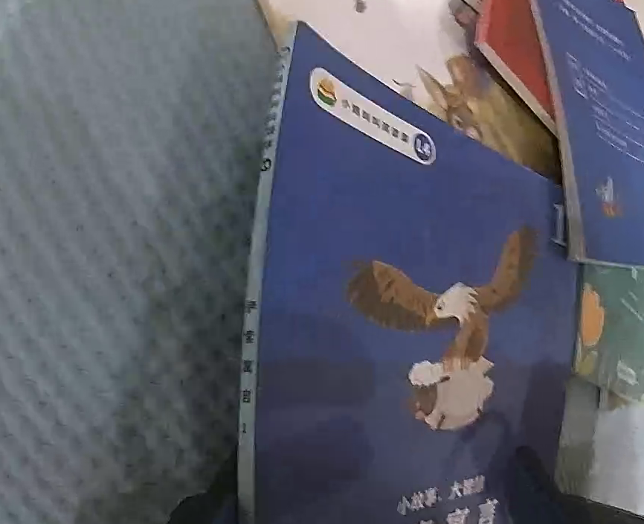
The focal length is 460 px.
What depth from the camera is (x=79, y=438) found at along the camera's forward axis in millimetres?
87

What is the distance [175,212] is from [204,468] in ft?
0.208

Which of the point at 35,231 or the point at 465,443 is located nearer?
the point at 35,231

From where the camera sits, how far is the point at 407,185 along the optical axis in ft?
0.441

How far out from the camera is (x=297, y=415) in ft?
0.353

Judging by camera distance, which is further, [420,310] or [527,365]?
[527,365]

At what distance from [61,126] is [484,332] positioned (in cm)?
14.7

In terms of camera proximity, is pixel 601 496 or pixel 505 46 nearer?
pixel 505 46

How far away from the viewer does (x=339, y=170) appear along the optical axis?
118mm

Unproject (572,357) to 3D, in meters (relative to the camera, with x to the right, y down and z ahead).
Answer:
(0.120, 0.043, 0.192)

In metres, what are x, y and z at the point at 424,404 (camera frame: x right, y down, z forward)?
(0.032, 0.044, 0.135)

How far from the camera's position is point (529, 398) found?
169 millimetres

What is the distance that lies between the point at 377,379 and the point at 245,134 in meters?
0.077

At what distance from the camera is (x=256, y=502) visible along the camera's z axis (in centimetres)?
9.7

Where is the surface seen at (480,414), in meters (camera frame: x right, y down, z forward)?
(0.057, 0.055, 0.151)

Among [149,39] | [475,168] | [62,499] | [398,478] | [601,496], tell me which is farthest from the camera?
[601,496]

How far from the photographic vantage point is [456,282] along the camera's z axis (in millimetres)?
146

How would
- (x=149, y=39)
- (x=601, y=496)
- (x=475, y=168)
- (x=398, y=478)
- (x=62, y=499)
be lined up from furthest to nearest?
(x=601, y=496)
(x=475, y=168)
(x=398, y=478)
(x=149, y=39)
(x=62, y=499)

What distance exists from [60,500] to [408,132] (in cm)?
13.8

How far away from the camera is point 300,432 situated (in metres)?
0.108

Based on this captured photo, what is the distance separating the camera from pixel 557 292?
18.4 centimetres

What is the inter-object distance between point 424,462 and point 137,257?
10.6 centimetres

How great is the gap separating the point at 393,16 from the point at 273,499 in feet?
0.544
